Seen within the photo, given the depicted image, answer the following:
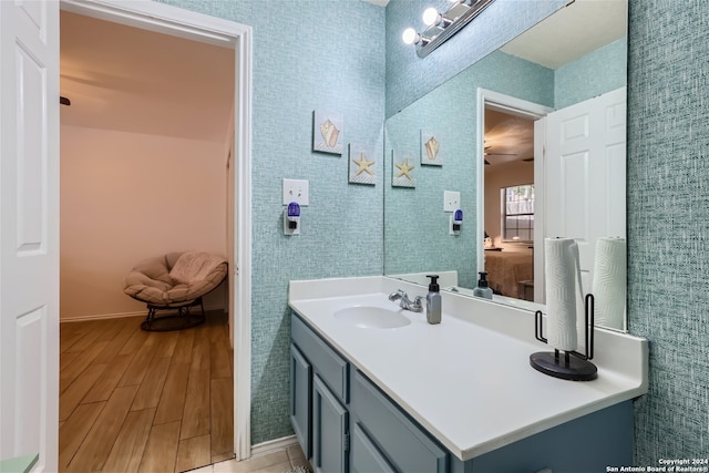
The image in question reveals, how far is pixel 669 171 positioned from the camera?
0.71 metres

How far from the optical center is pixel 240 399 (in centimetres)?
153

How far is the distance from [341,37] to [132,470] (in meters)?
2.43

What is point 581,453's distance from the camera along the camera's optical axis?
2.22ft

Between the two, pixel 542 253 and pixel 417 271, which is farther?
pixel 417 271

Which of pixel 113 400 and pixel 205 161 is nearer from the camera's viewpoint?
pixel 113 400

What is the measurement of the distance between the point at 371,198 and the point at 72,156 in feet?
13.7

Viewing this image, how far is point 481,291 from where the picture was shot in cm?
125

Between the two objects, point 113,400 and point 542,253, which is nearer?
point 542,253

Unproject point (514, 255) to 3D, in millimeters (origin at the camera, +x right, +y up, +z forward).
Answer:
(603, -71, 1165)

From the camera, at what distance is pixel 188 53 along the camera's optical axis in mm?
2402

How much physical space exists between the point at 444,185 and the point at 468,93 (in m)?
0.40

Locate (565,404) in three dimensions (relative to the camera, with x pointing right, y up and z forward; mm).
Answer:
(440, -351, 644)

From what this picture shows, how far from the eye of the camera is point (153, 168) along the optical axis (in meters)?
4.21

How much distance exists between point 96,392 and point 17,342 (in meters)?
1.52

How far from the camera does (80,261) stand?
388 cm

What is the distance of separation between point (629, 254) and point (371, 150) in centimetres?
129

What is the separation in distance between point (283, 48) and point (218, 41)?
307mm

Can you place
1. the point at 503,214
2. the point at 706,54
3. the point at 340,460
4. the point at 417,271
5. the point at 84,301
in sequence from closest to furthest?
the point at 706,54, the point at 340,460, the point at 503,214, the point at 417,271, the point at 84,301

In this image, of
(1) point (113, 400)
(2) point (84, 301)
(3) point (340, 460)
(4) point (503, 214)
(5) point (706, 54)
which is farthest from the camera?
(2) point (84, 301)

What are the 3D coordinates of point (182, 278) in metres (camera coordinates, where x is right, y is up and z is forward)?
(-2.22, -0.54, 3.98)

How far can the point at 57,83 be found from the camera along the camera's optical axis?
4.21 feet

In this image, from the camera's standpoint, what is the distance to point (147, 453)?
158 cm
